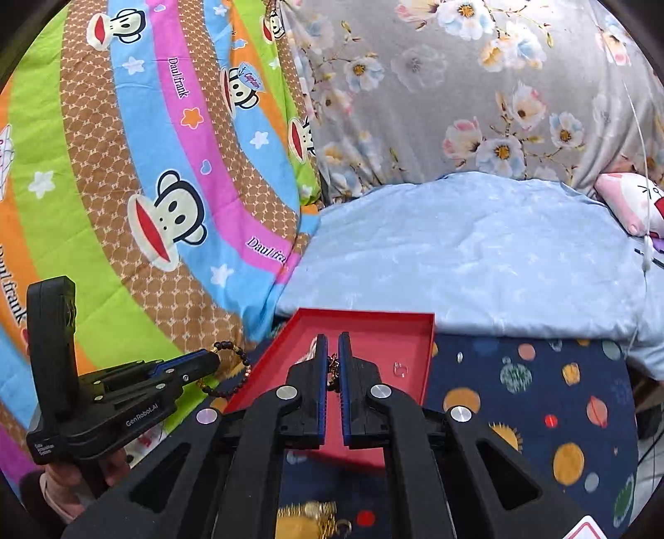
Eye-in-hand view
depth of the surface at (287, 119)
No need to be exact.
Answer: about 83 centimetres
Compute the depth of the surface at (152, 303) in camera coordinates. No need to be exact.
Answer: about 39 centimetres
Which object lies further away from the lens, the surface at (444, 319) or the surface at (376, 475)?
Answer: the surface at (444, 319)
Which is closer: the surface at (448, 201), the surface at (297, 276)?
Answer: the surface at (297, 276)
